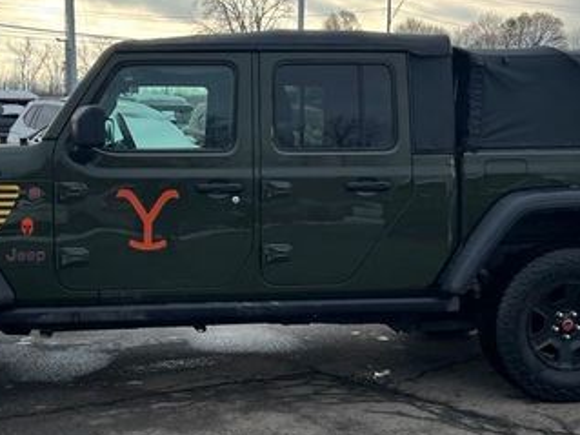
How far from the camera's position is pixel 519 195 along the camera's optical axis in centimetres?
495

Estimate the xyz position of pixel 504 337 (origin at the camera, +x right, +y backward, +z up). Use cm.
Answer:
(118, -502, -66)

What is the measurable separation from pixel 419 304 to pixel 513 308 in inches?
20.3

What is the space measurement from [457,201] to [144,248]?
1704mm

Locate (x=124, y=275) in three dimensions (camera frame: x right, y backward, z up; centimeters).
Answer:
(-86, -470, -30)

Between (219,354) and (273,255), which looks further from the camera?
(219,354)

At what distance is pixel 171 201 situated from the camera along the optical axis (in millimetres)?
4665

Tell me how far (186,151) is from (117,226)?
53cm

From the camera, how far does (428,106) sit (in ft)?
16.3

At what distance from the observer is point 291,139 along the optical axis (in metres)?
4.81

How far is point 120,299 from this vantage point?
4746 millimetres

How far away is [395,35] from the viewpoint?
4993 millimetres

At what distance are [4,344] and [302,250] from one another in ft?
8.84

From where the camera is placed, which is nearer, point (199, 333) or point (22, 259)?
point (22, 259)

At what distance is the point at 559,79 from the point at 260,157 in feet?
5.83

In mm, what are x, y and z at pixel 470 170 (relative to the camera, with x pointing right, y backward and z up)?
(973, -4951, 256)

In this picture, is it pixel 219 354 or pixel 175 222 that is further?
pixel 219 354

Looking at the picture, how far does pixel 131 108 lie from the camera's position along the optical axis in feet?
15.6

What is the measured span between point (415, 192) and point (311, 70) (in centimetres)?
86

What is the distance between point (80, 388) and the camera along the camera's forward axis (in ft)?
17.5

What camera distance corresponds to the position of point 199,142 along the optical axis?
15.6 ft
